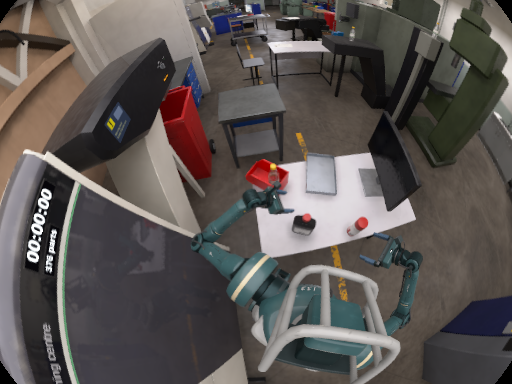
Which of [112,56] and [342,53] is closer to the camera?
[342,53]

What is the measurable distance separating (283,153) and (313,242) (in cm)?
145.4

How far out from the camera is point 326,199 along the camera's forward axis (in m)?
1.101

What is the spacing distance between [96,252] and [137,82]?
0.853m

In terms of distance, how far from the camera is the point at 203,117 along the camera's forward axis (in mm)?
2754

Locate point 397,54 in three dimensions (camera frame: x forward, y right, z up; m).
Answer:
(1.884, 2.452, 2.383)

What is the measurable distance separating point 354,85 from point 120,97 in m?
3.808

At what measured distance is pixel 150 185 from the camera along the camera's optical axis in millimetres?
1128

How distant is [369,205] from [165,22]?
3460 millimetres

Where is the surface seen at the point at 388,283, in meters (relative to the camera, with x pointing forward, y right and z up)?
(1.382, 1.351, -0.933)

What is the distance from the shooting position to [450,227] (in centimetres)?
146.0

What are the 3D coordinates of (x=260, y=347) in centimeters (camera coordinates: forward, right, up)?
(128.5, 4.2, -143.7)

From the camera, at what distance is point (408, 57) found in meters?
1.380

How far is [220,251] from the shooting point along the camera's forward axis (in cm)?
63.3

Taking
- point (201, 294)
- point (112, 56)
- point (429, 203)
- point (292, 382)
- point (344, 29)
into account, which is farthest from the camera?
point (344, 29)

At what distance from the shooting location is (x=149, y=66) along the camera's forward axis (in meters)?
0.836

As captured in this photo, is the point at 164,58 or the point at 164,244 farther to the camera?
the point at 164,58

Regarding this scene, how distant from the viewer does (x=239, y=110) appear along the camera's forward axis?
60.53 inches

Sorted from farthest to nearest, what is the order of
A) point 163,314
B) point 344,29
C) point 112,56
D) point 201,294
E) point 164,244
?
point 344,29 → point 112,56 → point 201,294 → point 164,244 → point 163,314

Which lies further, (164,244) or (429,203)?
(429,203)

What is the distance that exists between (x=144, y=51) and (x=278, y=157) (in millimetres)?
1797

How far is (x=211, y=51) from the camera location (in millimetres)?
4403

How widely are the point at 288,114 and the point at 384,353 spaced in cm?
329.4
